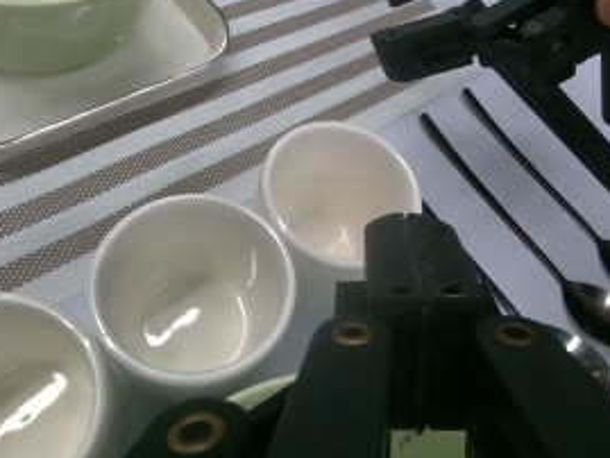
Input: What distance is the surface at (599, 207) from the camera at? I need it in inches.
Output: I'd say 12.3 in.
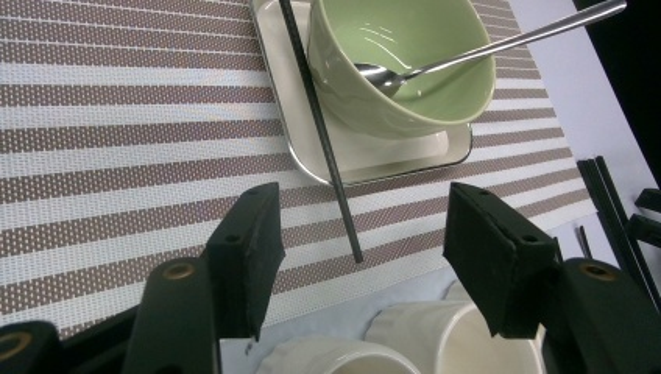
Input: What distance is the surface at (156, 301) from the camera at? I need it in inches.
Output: I'd say 2.4 in.
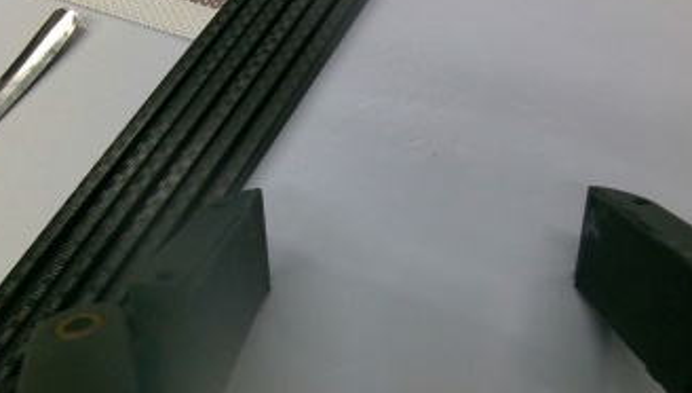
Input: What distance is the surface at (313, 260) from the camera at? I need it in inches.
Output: I'd say 4.3 in.
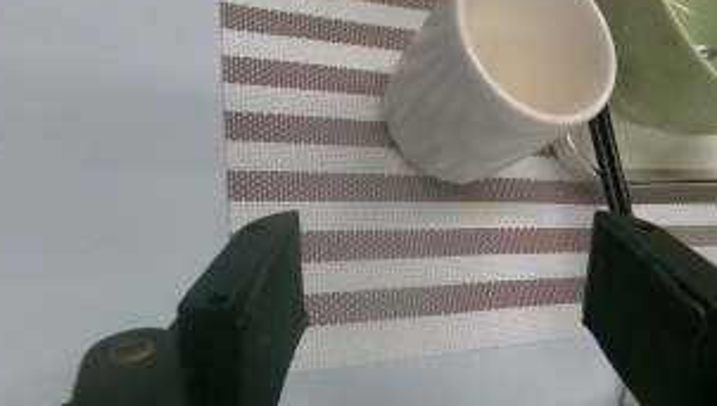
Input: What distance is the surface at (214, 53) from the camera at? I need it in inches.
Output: I'd say 7.8 in.
